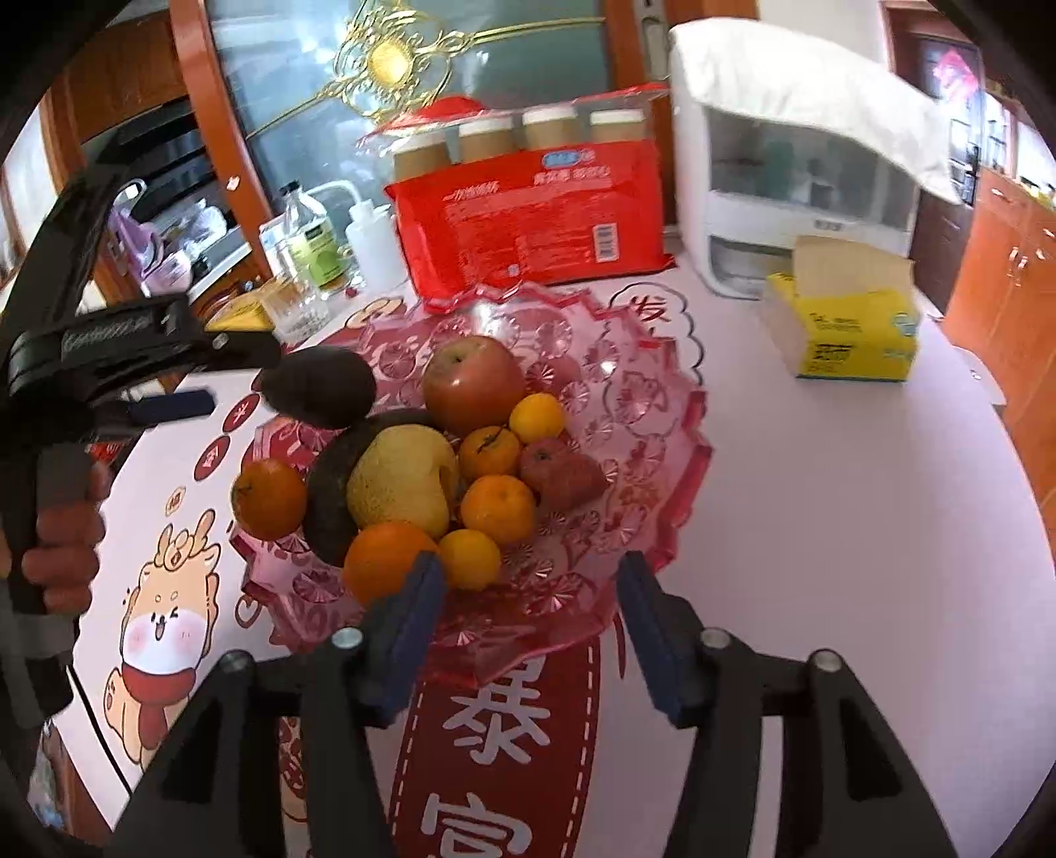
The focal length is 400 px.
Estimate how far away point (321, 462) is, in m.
0.22
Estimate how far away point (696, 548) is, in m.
0.21
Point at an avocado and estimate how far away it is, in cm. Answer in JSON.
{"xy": [321, 385], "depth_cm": 19.3}
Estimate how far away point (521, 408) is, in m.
0.25
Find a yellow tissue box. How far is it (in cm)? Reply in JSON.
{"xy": [845, 317], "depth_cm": 23.4}
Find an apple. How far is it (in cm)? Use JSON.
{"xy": [470, 383], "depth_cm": 23.9}
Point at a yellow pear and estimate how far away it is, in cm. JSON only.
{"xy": [404, 478], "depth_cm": 19.0}
